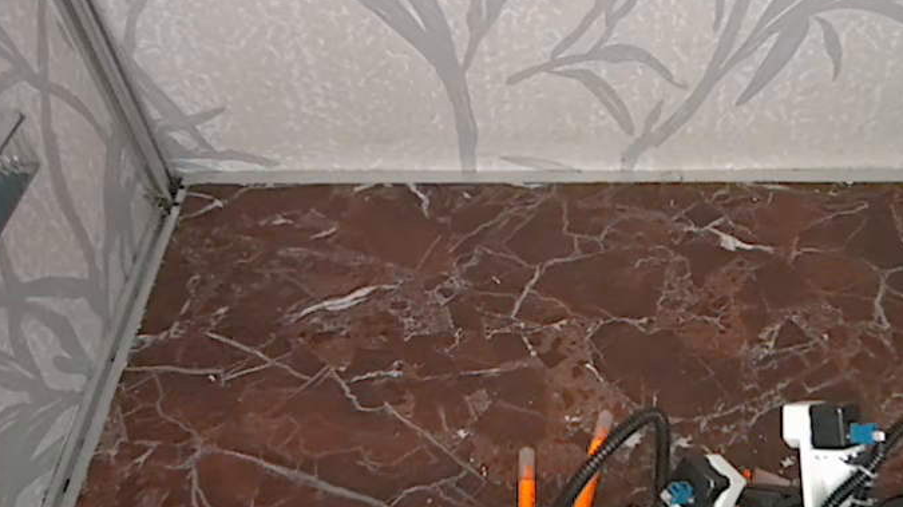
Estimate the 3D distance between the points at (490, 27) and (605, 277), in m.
0.314
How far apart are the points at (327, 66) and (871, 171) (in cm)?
69.4
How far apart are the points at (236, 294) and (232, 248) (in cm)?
7.5
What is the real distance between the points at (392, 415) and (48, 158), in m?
0.456
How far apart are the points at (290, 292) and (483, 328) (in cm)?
23.0
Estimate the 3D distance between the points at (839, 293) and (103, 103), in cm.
87.4
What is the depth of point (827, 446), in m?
0.680
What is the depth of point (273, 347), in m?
1.081
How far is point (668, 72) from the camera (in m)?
1.173
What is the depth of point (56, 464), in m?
1.041
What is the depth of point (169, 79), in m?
1.161
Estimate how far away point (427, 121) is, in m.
1.222
